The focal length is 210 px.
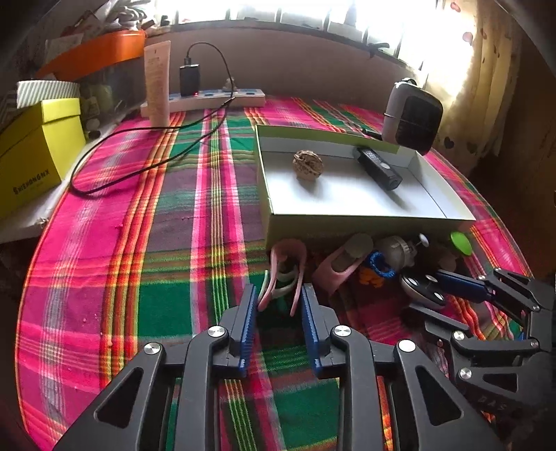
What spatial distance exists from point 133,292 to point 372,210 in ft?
0.710

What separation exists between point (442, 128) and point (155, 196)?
0.946 metres

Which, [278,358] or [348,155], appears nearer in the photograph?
[278,358]

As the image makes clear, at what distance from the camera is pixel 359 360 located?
0.061 m

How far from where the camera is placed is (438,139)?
609mm

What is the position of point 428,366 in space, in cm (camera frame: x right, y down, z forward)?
(5.3, 4.6, 5.1)

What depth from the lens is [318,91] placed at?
0.532 m

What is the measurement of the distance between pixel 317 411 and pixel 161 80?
1.305ft

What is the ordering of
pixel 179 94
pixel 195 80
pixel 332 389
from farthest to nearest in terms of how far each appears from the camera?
pixel 179 94 → pixel 195 80 → pixel 332 389

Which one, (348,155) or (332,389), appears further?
(348,155)

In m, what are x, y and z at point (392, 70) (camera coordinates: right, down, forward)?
(0.392, -0.563, 0.486)

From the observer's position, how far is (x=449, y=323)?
9.1 cm

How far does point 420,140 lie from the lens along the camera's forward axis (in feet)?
0.991

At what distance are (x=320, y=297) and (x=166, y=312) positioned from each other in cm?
9.8

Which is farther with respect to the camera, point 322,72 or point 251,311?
point 322,72

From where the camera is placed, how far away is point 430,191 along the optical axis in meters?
0.242

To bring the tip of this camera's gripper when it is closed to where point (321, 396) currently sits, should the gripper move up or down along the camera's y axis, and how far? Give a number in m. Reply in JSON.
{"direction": "down", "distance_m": 0.055}

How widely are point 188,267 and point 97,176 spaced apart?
0.192 m

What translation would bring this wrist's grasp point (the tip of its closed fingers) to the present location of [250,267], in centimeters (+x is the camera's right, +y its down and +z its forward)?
(-1.8, -1.4, 1.1)

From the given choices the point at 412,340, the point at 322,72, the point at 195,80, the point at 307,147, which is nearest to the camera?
the point at 412,340

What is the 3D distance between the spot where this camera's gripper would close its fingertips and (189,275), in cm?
5.9

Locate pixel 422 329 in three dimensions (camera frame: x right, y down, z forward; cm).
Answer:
(9.6, 6.2, 10.8)

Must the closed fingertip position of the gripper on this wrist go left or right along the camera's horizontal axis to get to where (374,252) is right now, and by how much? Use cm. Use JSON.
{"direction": "right", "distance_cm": 6.8}

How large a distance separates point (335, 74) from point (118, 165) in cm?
61.7

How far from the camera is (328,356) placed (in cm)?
7.0

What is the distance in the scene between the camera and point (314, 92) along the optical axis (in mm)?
531

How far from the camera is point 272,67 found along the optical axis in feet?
1.507
